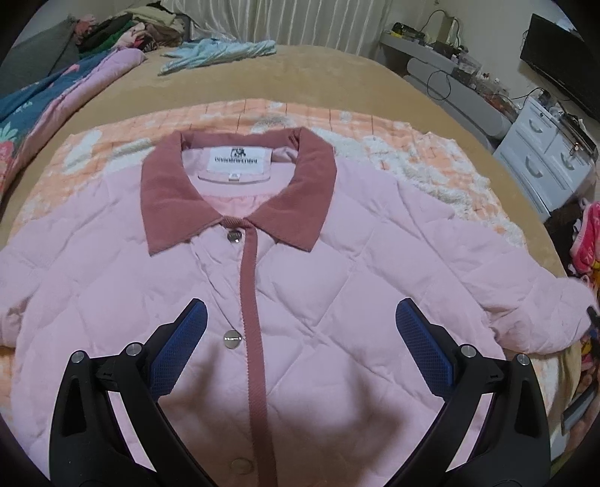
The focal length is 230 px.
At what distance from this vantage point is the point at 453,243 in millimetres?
216

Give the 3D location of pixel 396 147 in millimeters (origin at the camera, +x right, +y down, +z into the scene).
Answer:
(174, -164, 368)

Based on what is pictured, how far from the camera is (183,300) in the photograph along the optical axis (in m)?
0.163

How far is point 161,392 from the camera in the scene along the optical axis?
55 mm

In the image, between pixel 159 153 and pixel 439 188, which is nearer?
pixel 159 153

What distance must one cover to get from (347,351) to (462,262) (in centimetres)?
15.5

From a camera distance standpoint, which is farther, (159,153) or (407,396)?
(159,153)

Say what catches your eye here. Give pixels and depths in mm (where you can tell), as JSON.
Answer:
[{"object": "rose placket strip", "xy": [253, 318], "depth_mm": 165}, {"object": "peach-and-white checked fleece blanket", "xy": [412, 149], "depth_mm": 371}, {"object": "dusty-rose corduroy collar", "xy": [286, 208], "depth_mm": 224}, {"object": "pleated pale curtain", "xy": [285, 22]}, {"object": "tan-covered bed", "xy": [337, 75], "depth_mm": 643}]

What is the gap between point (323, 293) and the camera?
0.183 m

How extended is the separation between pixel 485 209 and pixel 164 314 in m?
0.496

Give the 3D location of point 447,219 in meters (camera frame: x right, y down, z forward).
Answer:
(0.183, -0.024, 0.243)

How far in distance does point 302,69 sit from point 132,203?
72.7 centimetres

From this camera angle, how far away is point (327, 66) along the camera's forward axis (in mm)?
716

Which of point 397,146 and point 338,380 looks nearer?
point 338,380

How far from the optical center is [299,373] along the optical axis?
14.3 cm

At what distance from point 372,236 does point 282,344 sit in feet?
0.427

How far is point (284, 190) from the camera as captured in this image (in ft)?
0.767

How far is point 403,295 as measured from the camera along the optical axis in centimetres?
18.4
